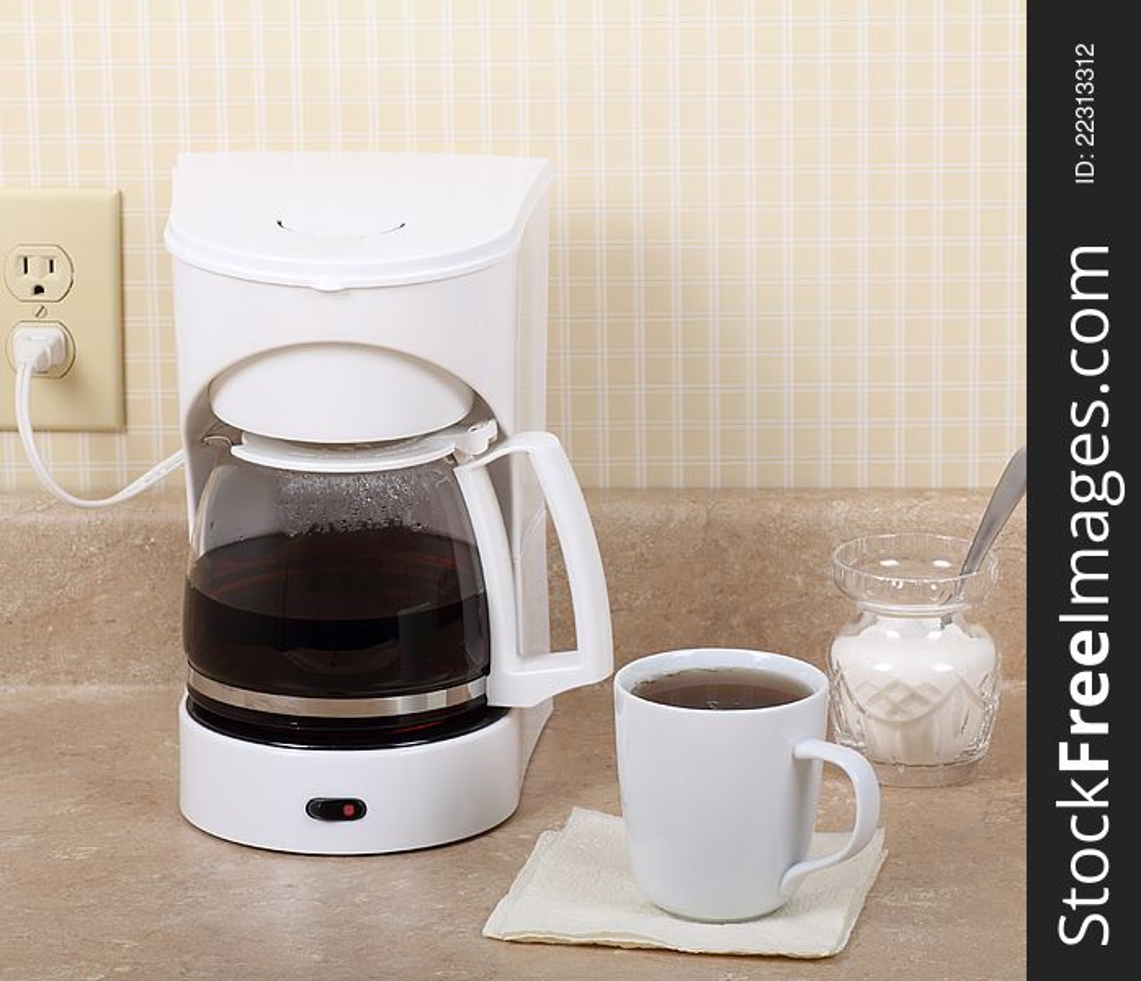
In this image, the depth of the carafe lid at 365,452 is roughly 122 cm.
Relative to the camera, the point at 775,211 is deeper than the coffee maker lid at 349,215 by 23 cm.
As the crow flies, the coffee maker lid at 349,215 to the point at 775,211 is 31 cm.
Going straight from the white paper napkin at 621,916 to the point at 919,654 covers 23 cm.
